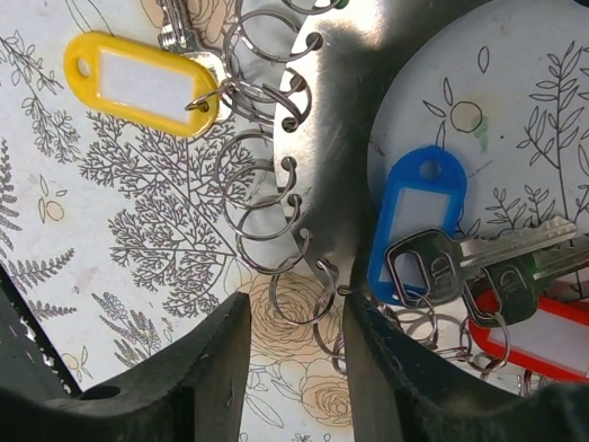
Query: From the camera's view, the blue tag at (425, 193) is not on which side of the bare silver key at (179, 41): left or right?
Result: Left
Query: If the green key at (520, 275) were slid right in the camera's view with the gripper held still, would the two get closer?
Result: No
Query: If someone at the camera is told to take the leftmost of the two, which do they pick, the blue tag at (425, 193) or the green key at (520, 275)?
Result: The blue tag
Query: If the photo is revealed on screen with an upward wipe, which of the blue tag at (425, 193) or the green key at (520, 275) shows up first?
Result: The green key
Query: Is the pixel column number of the yellow tag at (133, 80) higher than that of the image's centre column?
Result: No
Query: Would the yellow tag at (133, 80) appear on the right or left if this photo were shown unmirrored?
Result: Left
